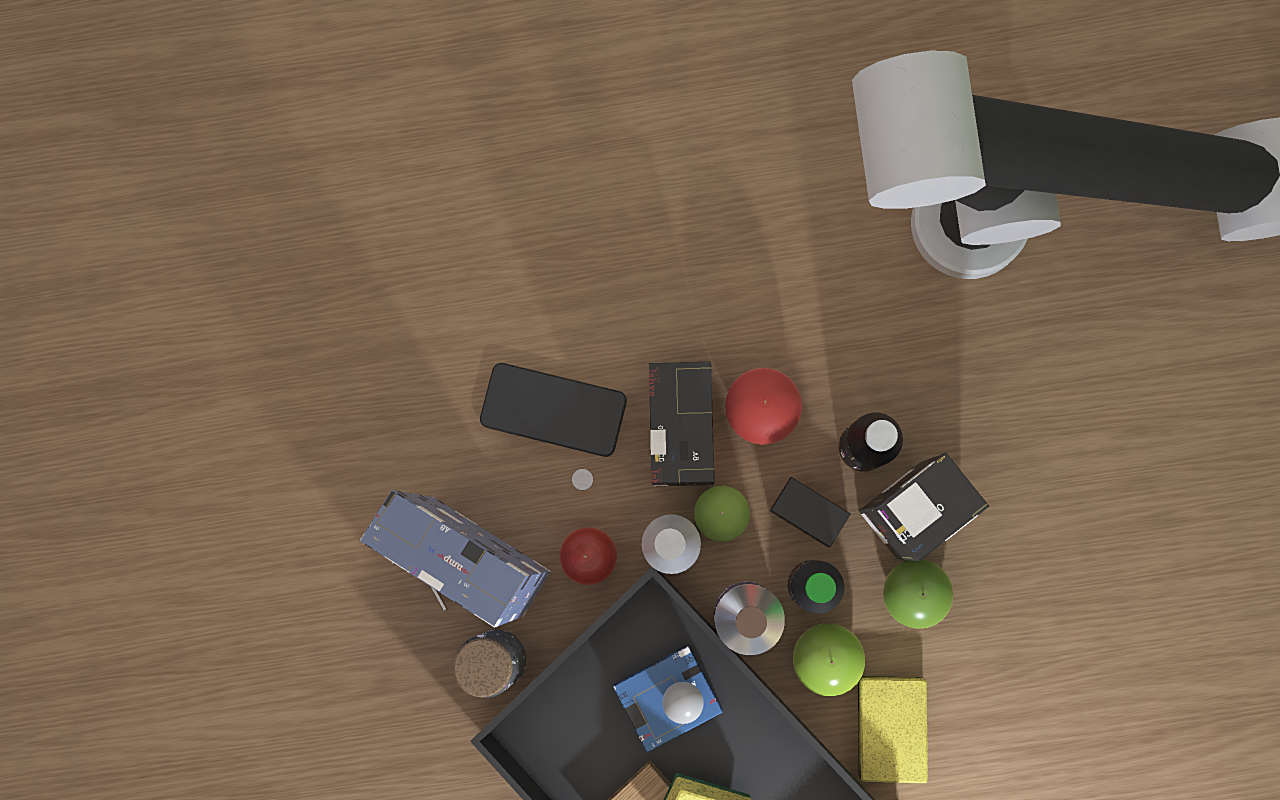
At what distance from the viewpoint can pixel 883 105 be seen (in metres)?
1.118

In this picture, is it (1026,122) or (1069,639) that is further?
(1069,639)

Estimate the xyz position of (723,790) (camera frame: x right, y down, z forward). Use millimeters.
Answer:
(87, 407, 1443)

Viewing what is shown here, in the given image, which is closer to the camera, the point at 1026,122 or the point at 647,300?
the point at 1026,122

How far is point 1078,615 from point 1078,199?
45.6 centimetres

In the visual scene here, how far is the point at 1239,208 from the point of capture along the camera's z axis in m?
1.390

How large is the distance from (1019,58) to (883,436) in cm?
49.9

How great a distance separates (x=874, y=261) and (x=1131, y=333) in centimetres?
29.0

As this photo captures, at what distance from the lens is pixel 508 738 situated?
1.498 meters

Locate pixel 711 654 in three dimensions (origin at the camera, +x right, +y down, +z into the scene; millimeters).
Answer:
(77, 275, 1498)

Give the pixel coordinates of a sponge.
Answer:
(892, 729)

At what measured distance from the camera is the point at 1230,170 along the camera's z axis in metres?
1.339

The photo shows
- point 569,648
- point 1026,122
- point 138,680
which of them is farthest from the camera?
point 138,680

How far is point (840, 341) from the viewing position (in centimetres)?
153.0

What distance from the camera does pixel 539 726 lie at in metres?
1.498

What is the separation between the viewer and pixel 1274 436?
4.912 ft

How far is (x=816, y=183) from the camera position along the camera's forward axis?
1549mm

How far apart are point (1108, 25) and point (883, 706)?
0.795 m
